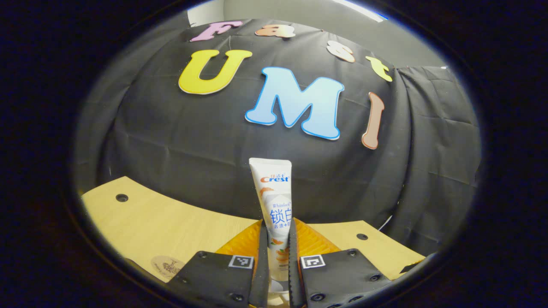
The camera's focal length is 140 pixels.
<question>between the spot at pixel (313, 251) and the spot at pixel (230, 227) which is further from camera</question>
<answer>the spot at pixel (230, 227)</answer>
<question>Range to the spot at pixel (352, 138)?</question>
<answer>59 centimeters</answer>
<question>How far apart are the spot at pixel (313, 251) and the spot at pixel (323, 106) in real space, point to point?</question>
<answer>63 centimeters</answer>
